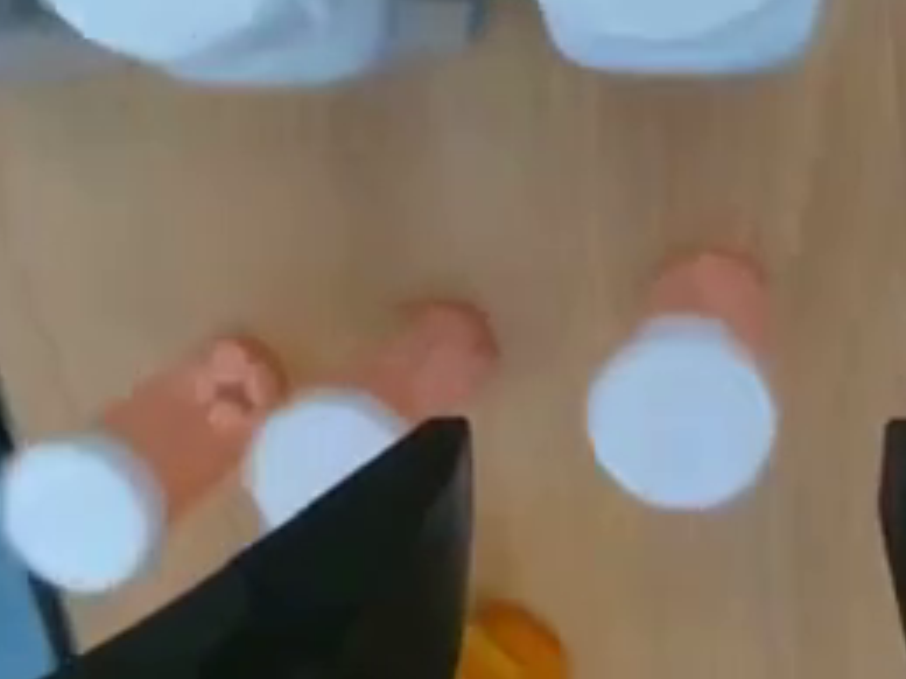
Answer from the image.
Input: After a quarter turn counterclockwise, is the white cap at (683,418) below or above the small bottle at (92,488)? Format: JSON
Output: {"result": "above"}
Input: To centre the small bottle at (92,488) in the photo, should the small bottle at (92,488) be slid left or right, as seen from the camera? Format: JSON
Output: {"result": "right"}
